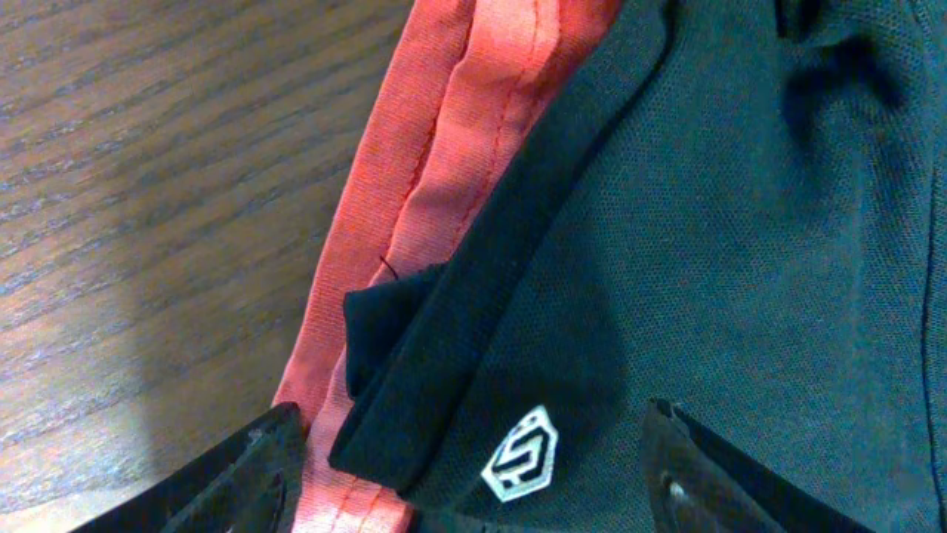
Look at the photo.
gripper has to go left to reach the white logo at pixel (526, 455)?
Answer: no
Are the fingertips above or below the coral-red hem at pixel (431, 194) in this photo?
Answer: below
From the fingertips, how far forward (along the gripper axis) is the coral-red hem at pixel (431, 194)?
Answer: 2.2 centimetres
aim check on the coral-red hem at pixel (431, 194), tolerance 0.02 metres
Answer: no
